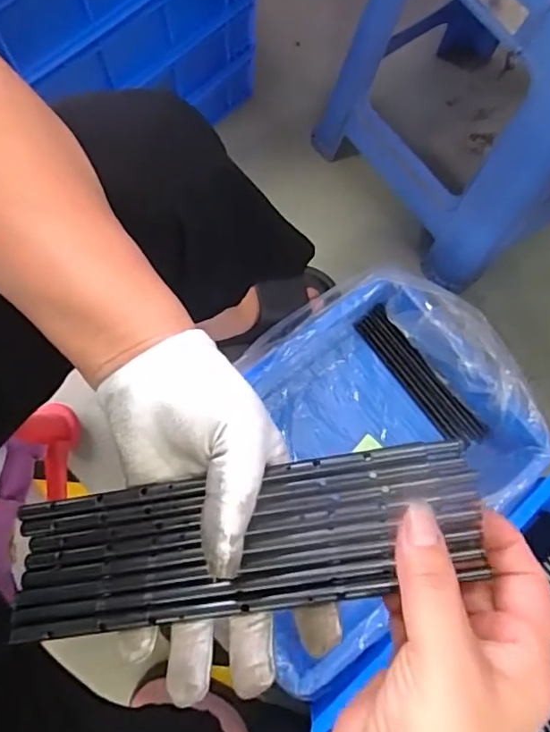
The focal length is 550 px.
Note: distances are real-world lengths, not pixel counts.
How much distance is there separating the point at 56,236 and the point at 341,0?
88.3 centimetres

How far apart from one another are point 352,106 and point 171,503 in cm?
66.8

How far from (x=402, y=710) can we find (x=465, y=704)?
22 mm

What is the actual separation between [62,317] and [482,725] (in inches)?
9.68

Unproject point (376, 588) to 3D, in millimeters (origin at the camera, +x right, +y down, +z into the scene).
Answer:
(46, 96, 257)

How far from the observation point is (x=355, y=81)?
0.716m

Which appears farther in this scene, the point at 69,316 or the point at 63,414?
the point at 63,414

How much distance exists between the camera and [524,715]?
8.43 inches

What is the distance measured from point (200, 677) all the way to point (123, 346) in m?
0.153

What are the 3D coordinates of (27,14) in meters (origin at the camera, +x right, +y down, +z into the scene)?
(-0.227, -0.326, 0.468)

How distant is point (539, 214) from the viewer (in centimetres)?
69.1

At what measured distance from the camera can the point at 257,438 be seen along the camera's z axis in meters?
0.254

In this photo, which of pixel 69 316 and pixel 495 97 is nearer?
pixel 69 316

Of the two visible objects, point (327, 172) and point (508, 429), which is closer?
point (508, 429)

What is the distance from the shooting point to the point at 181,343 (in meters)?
0.270

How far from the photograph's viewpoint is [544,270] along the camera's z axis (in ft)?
2.736

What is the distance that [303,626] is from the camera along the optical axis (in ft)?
0.864

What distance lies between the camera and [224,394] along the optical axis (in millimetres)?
262

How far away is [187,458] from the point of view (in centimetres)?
27.0

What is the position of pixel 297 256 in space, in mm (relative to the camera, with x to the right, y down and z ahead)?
(22, -109, 508)

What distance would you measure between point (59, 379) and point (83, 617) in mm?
232

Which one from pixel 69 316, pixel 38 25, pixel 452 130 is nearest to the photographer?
pixel 69 316

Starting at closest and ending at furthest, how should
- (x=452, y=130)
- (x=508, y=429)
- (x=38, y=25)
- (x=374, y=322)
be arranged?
(x=38, y=25) → (x=508, y=429) → (x=374, y=322) → (x=452, y=130)
